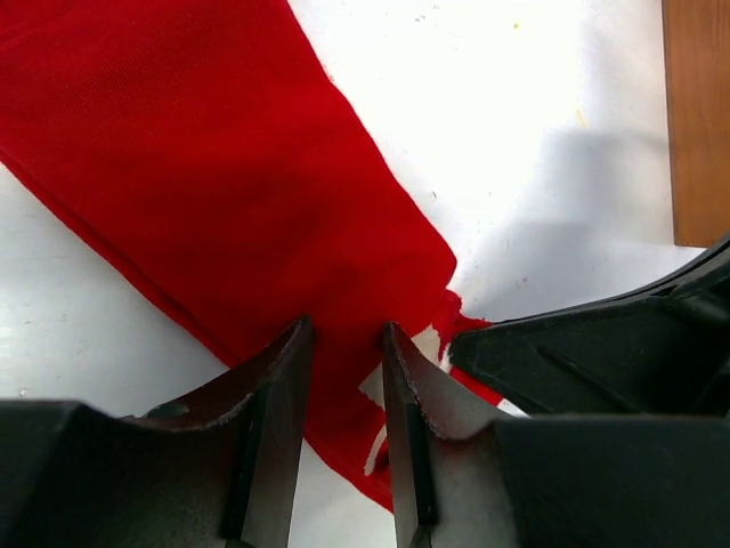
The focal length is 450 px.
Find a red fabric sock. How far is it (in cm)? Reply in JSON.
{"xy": [184, 130], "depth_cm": 11.5}
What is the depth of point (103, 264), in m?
0.114
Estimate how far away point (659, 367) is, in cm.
14.6
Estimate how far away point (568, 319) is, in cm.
16.2
